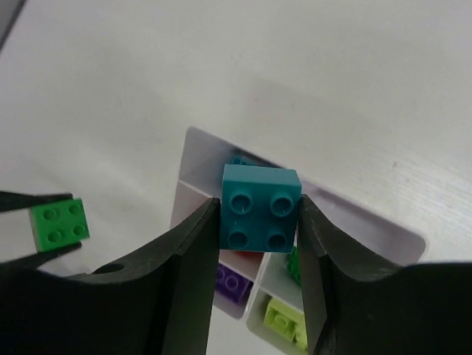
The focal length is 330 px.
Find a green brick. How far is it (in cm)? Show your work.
Location: (59, 223)
Endpoints: (54, 202), (63, 245)
Size in the image = √((63 − 54)² + (245 − 202)²) = 44 px
Real size ≈ 3.1 cm
Distance = focal length × real size ÷ size in the image = 330 × 3.1 ÷ 44 = 23.2 cm
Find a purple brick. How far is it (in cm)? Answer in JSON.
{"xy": [230, 284], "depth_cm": 32.9}
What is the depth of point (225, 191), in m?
0.13
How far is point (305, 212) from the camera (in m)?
0.12
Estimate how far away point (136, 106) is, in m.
0.43
